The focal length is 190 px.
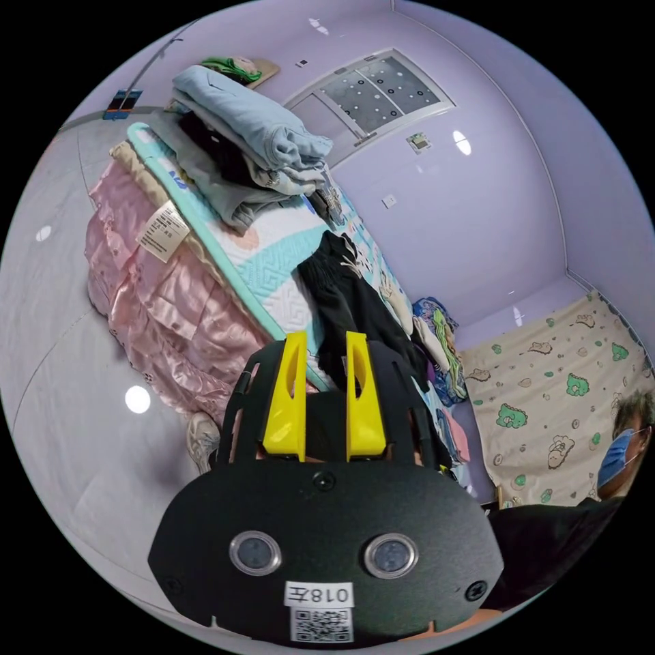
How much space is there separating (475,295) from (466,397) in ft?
4.360

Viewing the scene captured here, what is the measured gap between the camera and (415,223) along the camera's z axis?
69.55 inches

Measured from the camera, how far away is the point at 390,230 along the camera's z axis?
1873mm

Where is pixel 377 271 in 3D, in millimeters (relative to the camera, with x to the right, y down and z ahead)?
(337, -440, 1283)

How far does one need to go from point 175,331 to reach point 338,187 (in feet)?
6.380

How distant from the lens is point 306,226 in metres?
0.531

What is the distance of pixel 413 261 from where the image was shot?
202.5 cm

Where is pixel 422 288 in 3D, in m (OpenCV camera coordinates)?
(1.158, -0.569, 2.193)

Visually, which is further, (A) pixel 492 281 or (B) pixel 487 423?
(A) pixel 492 281

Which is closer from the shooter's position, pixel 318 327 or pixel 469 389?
pixel 318 327

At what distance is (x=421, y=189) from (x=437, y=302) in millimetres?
1367

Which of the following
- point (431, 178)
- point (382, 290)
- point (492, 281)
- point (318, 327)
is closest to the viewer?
point (318, 327)

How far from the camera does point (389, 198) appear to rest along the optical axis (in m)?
1.669

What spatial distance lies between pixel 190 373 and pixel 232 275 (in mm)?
337

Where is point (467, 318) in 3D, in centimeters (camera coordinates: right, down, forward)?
(193.5, -21.1, 228.2)

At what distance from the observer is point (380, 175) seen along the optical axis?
154.6 cm

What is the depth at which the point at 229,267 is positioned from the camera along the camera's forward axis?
0.263m

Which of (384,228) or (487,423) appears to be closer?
(487,423)

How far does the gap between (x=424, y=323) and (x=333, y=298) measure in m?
1.297

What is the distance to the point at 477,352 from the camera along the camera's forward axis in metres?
1.874

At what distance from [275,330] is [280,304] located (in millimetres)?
48

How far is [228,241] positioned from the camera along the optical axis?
0.857 ft

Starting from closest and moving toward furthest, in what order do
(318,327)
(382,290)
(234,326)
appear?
(234,326)
(318,327)
(382,290)
